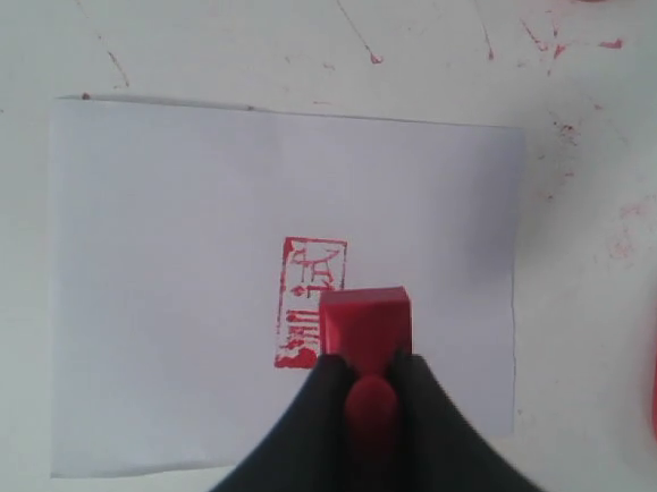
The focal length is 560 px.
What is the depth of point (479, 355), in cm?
18.9
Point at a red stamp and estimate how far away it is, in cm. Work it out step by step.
Pixel: (313, 261)
Opposite edges: (305, 367), (315, 239)
Size in the image = sqrt((315 - 305)**2 + (367 - 239)**2) = 128 px
Actual size ~ 4.0 cm
Distance = focal length * actual size / size in the image = 560 * 4.0 / 128 = 17.5 cm
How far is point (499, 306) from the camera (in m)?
0.190
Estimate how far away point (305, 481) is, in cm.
7.2
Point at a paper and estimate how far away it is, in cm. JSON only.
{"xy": [177, 203], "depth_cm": 16.4}
